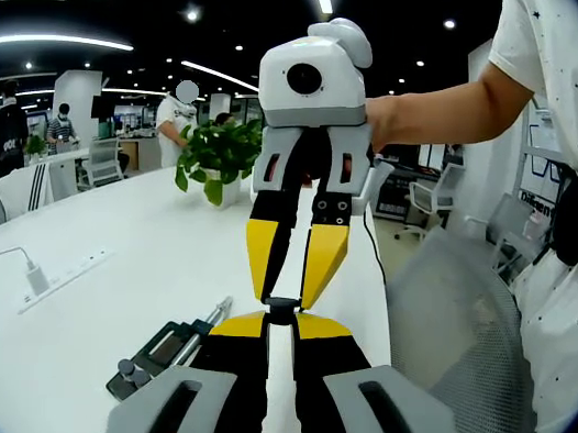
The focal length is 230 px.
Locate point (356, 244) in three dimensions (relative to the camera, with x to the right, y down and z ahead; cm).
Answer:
(18.7, 7.7, 62.0)

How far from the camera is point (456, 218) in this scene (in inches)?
78.51

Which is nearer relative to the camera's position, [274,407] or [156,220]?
[274,407]

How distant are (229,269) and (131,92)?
6.771 m

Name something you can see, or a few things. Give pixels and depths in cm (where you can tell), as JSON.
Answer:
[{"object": "mesh chair", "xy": [454, 322]}, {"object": "stopper", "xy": [280, 308], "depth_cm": 11.6}]

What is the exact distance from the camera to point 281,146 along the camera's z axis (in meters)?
0.166

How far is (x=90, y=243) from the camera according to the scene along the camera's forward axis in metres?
0.427

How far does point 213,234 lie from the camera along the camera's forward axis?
581 mm

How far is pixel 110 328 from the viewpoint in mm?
240

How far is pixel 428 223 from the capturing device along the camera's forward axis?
267.7 centimetres

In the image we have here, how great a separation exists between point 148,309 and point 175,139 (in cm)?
151.1

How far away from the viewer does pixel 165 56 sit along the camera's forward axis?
397.3cm

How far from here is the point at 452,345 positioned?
212mm

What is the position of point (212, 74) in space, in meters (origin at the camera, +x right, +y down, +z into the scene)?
(-1.985, -3.810, 5.129)

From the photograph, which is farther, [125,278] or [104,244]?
[104,244]

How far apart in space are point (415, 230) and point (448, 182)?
30.47 inches

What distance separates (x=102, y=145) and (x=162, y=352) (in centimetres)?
328.5

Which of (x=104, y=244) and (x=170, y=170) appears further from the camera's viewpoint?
(x=170, y=170)
